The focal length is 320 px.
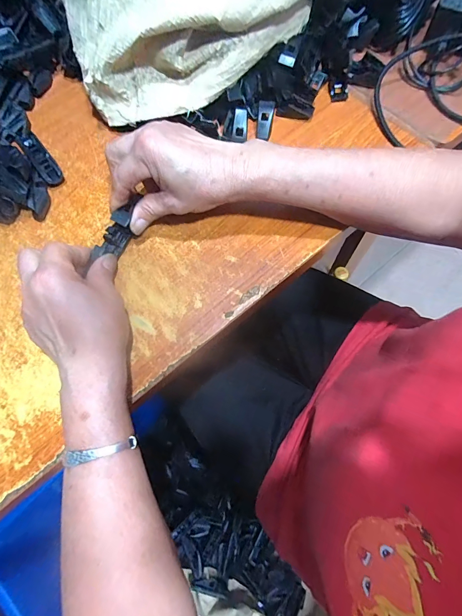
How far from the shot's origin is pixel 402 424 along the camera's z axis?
8.83 inches

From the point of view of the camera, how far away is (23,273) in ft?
0.875

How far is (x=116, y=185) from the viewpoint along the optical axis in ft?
0.926

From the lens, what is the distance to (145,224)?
1.017ft

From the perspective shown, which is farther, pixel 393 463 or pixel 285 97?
pixel 285 97

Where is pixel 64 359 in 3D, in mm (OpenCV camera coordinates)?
(-126, 39, 243)

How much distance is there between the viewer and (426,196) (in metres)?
0.257

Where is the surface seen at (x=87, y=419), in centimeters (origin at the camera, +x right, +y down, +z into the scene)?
(-10.0, 7.8, 22.4)

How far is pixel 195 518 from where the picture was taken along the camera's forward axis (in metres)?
0.650

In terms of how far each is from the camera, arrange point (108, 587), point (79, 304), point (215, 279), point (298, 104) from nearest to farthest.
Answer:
point (108, 587) → point (79, 304) → point (215, 279) → point (298, 104)

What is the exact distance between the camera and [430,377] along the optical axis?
22.6cm

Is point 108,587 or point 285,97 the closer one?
point 108,587

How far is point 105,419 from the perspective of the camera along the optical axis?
0.744 ft

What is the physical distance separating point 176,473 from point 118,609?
1.769 feet

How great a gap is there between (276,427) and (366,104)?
402 mm

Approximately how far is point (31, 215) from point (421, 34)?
52.0 cm

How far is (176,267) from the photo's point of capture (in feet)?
1.048

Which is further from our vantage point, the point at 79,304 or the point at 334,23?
the point at 334,23

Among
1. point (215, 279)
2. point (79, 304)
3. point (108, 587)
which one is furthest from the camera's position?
point (215, 279)

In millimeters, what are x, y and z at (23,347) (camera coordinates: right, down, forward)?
(-196, 37, 304)

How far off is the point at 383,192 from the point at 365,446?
19.8cm

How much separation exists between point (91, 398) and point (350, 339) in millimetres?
330

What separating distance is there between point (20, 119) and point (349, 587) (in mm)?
543
